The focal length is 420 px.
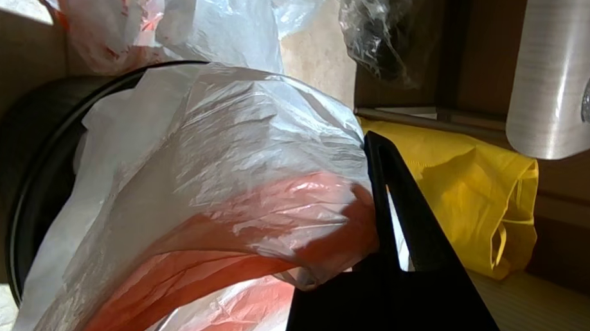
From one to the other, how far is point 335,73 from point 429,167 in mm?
256

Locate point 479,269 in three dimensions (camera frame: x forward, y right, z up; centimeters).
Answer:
(68.9, 30.8, -17.4)

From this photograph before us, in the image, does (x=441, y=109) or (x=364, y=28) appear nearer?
(x=364, y=28)

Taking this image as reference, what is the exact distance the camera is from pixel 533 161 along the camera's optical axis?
0.595m

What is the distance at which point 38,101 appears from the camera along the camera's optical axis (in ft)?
1.403

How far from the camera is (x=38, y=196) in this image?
266mm

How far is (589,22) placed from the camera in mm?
539

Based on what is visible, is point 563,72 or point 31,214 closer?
point 31,214

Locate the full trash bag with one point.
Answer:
(212, 185)

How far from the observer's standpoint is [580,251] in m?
0.893

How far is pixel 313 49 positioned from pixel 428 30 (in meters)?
0.240

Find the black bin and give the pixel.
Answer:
[32,145]

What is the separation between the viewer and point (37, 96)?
1.448ft

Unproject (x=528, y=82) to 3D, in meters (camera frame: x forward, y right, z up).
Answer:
(0.557, 0.319, 0.115)

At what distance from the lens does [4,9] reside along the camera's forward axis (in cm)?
44.8

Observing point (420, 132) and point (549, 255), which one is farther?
point (549, 255)

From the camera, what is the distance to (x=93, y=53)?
48.6 cm

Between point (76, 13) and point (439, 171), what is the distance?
560 mm

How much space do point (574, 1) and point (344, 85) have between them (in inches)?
16.21
